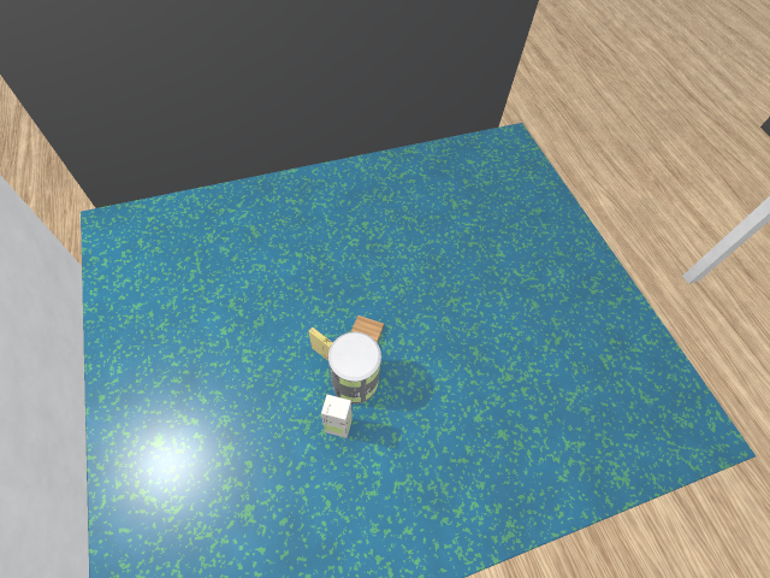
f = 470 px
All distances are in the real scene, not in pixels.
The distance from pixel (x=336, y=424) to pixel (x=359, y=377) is 8cm.
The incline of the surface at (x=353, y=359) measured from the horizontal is 0°.
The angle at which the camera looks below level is 59°.
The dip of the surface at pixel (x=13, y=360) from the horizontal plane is 90°.
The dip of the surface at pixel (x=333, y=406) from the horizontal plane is 0°.
